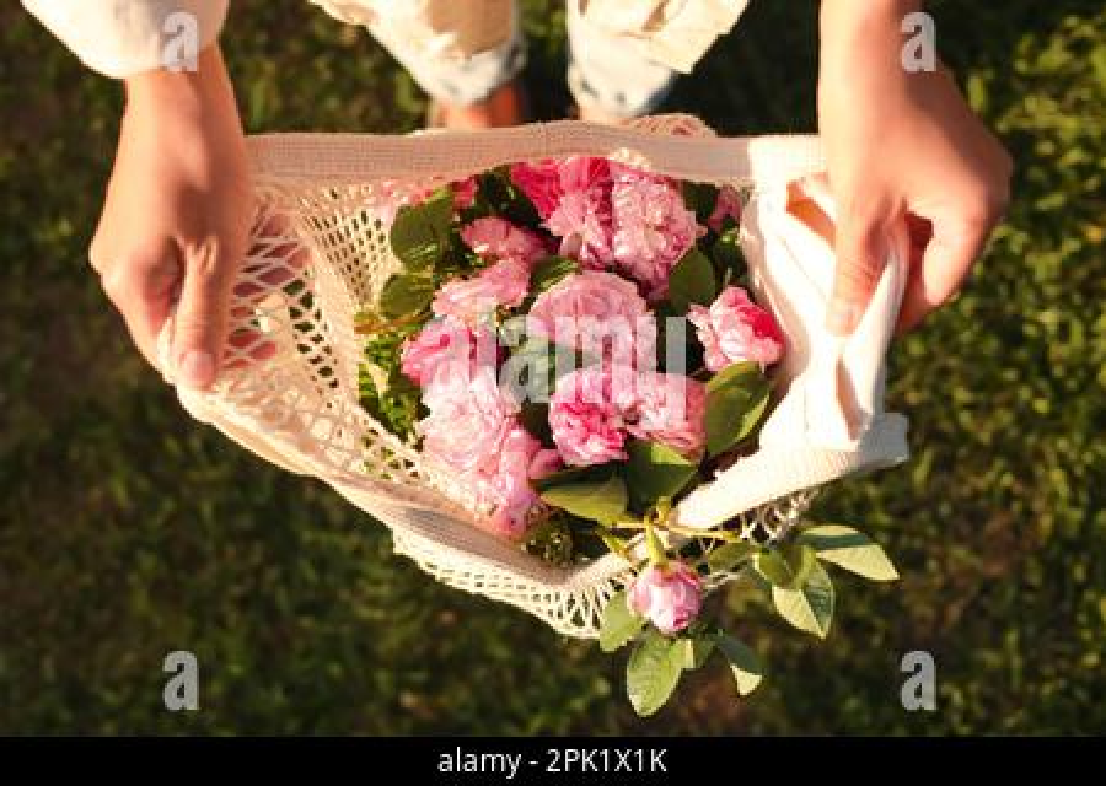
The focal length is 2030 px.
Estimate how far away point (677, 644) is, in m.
0.960
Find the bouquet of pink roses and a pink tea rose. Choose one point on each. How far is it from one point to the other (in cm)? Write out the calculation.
Bouquet of pink roses: pixel (596, 391), depth ≈ 94.2 cm
Pink tea rose: pixel (650, 229), depth ≈ 97.9 cm
Gap across the image ≈ 8.3 cm
Depth gap = 97.9 − 94.2 = 3.7 cm
Distance = √(gap across the image² + depth gap²) = √(8.3² + 3.7²) = 9.1 cm
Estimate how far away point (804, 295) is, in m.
0.954
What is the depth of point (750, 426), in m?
0.948
